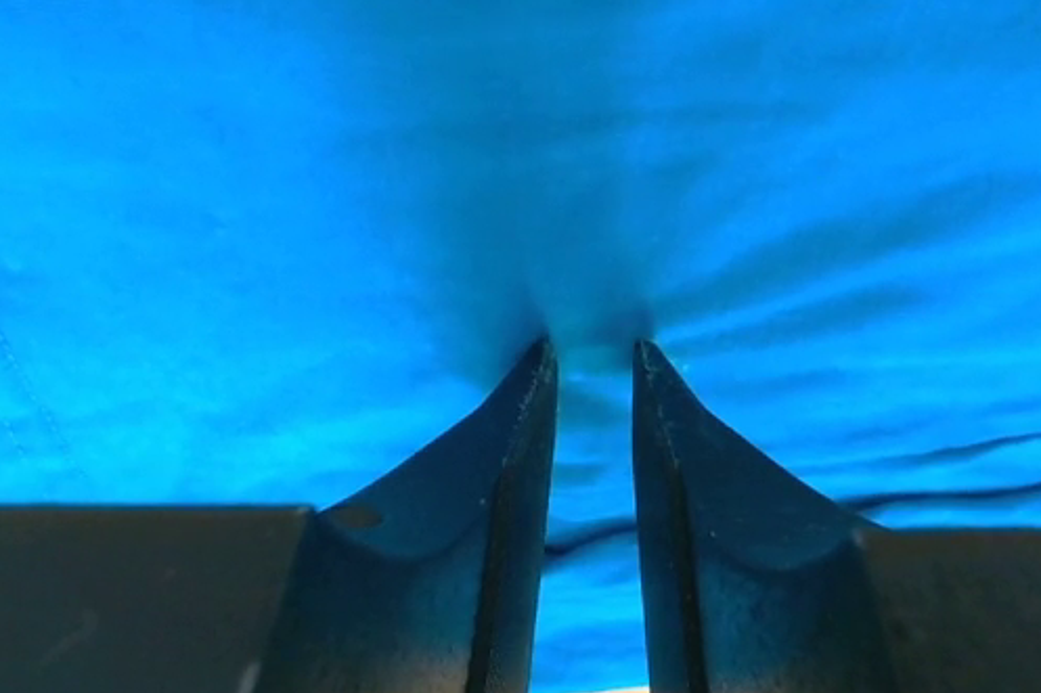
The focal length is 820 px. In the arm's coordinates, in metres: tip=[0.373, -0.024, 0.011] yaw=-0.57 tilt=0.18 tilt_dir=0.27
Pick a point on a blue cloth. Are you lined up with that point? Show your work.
Blue cloth: at (258, 191)
Where the gripper would land: (589, 354)
Offset right in the image ≈ -0.048 m
Offset up in the image ≈ 0.040 m
Image right, in the arm's axes = (cos(yaw), sin(yaw)) = (cos(-0.57), sin(-0.57)) = (0.842, -0.540)
Image up, in the arm's axes = (-sin(yaw), cos(yaw)) = (0.540, 0.842)
Move = offset right · image right + offset up · image up = -0.048 · (0.842, -0.540) + 0.040 · (0.540, 0.842) = (-0.019, 0.060) m
Target = tip + move = (0.373, -0.024) + (-0.019, 0.060) = (0.354, 0.036) m
Distance to move = √((-0.019)² + 0.060²) = 0.063 m
Lined up (within 0.02 m)? 0.063 ≥ 0.02, so no
